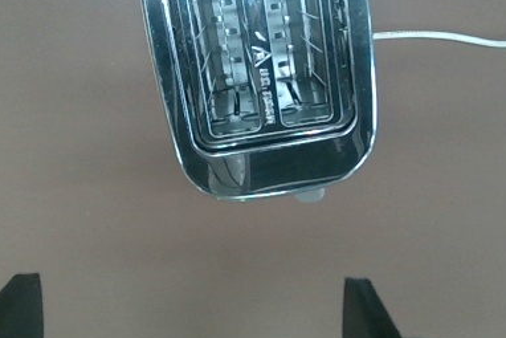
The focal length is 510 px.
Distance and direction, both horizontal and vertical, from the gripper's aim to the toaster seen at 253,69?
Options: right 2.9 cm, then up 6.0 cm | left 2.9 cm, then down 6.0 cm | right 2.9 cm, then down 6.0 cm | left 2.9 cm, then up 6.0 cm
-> right 2.9 cm, then up 6.0 cm
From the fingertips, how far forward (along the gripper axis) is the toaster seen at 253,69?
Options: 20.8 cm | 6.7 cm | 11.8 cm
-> 20.8 cm
